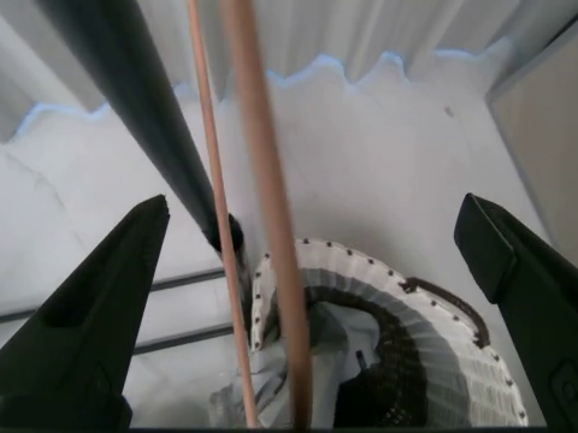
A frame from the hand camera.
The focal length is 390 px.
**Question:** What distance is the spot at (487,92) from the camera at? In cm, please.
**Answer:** About 122.5 cm.

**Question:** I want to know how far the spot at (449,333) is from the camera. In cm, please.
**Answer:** I'd say 65.8 cm.

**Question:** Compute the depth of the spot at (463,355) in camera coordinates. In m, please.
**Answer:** The camera is 0.664 m from the spot at (463,355).

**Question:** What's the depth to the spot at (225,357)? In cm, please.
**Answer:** It's 97.0 cm away.

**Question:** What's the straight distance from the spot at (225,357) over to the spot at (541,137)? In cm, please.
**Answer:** My estimate is 103.8 cm.

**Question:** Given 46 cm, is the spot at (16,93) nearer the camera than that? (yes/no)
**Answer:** No

